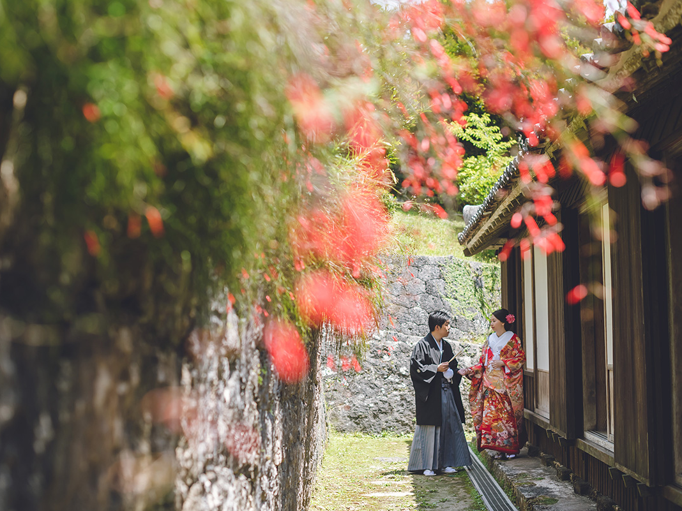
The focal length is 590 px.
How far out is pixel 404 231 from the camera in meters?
6.92

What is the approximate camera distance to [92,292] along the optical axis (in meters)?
1.35

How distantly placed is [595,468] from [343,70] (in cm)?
474

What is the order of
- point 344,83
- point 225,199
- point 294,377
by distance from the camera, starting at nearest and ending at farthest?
1. point 225,199
2. point 344,83
3. point 294,377

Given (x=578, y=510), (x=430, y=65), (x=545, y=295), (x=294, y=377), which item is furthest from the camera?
(x=545, y=295)

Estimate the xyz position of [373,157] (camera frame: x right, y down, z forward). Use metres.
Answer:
(0.22, -0.67, 4.03)

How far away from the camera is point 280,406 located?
354 centimetres

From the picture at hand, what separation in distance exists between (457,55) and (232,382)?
3259 mm

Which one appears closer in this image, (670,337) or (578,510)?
(670,337)

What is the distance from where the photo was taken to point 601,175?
226 cm

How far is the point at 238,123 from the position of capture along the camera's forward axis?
56.3 inches

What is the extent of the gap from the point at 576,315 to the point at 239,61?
18.1ft

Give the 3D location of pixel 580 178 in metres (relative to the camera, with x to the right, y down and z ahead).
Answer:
(2.34, -0.76, 5.79)

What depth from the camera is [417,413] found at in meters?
8.15

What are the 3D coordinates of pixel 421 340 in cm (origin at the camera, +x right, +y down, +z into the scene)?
(114, 120, 835)

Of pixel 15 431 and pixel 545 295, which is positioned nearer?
pixel 15 431

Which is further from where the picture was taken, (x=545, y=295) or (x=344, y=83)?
(x=545, y=295)

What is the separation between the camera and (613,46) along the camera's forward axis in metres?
3.06

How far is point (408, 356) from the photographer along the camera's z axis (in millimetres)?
11645

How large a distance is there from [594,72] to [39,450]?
321 centimetres

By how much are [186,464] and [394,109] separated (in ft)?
7.07

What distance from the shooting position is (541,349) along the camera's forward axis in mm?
7720

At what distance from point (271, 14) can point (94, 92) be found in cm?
55
